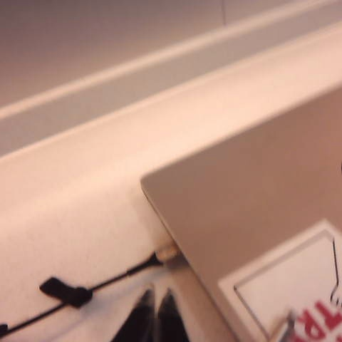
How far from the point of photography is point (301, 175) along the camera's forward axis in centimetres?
26.5

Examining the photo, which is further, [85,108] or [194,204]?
[85,108]

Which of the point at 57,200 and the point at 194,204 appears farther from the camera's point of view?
the point at 57,200

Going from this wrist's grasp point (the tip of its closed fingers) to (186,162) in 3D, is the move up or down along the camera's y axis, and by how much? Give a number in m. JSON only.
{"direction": "up", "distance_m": 0.047}

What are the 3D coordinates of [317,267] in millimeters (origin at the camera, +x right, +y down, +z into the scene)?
(95, 62, 205)

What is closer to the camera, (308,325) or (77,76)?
(308,325)

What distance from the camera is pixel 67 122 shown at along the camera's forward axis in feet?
1.390

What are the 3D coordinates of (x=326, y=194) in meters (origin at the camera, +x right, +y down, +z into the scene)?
(0.120, 0.018, 0.246)

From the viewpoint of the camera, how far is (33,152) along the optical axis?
16.13 inches

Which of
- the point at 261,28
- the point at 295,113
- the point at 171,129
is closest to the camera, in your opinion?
the point at 295,113

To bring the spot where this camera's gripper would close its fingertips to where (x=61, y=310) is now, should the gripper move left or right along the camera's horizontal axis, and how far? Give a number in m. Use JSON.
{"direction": "left", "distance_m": 0.077}

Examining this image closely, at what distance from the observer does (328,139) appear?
0.291 meters

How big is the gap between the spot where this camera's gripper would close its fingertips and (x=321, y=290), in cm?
14.2

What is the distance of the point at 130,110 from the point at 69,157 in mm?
108

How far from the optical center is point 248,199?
0.848 ft

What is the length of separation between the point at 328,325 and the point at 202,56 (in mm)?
370

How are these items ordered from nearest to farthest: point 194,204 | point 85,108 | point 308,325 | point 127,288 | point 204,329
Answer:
point 308,325 < point 204,329 < point 127,288 < point 194,204 < point 85,108

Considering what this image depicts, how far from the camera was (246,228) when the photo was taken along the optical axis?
23.8cm

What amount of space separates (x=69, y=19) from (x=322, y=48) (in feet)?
1.157

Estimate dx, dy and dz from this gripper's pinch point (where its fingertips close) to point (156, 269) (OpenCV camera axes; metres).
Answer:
(-0.007, 0.038, 0.158)

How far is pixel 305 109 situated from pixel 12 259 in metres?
0.314

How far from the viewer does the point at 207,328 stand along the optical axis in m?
0.212

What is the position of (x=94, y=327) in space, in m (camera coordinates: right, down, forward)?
(-0.053, 0.109, 0.230)

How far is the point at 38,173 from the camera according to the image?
0.377m

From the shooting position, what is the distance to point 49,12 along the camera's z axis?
359 mm

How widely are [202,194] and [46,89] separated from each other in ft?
0.825

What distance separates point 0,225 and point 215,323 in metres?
0.229
